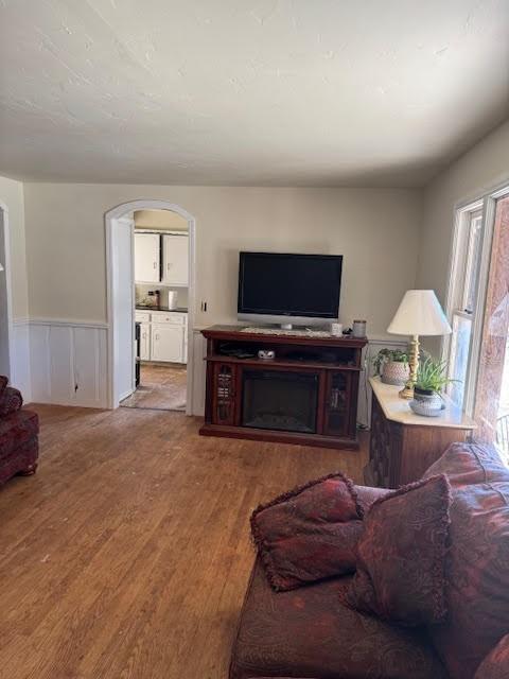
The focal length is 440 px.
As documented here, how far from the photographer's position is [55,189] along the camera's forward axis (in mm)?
4633

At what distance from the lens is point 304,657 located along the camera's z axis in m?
1.27

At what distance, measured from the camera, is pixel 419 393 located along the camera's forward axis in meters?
2.45

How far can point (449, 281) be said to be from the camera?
3113 millimetres

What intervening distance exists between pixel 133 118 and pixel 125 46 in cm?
82

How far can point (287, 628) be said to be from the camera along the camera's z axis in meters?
1.35

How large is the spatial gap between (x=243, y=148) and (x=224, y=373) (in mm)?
2078

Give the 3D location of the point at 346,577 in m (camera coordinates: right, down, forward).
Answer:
(0.33, 0.86, 1.58)

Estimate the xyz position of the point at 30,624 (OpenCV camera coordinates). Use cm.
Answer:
(-98, 125, 193)

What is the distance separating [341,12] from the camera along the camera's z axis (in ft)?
4.50

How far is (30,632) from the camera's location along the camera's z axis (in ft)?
6.18

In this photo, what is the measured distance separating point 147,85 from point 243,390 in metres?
2.84

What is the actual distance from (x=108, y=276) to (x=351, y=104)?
10.8 feet

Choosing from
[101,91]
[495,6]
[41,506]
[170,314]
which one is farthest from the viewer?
[170,314]

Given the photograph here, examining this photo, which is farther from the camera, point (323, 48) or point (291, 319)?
point (291, 319)

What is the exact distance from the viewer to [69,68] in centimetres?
184

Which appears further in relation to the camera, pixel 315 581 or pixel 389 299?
pixel 389 299

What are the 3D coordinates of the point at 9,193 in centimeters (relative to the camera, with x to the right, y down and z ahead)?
(-249, -148, 446)

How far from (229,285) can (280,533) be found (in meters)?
3.18

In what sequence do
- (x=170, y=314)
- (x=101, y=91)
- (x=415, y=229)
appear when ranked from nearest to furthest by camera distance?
(x=101, y=91) < (x=415, y=229) < (x=170, y=314)

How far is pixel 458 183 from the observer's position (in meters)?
2.99

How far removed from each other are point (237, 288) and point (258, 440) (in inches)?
61.3
